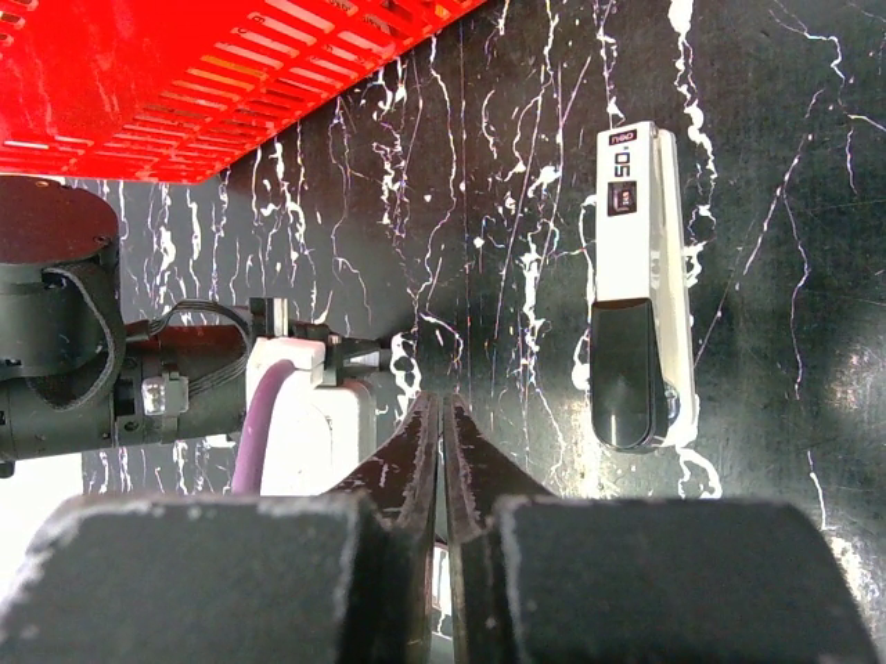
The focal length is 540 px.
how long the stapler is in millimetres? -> 142 mm
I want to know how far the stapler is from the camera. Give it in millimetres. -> 219 mm
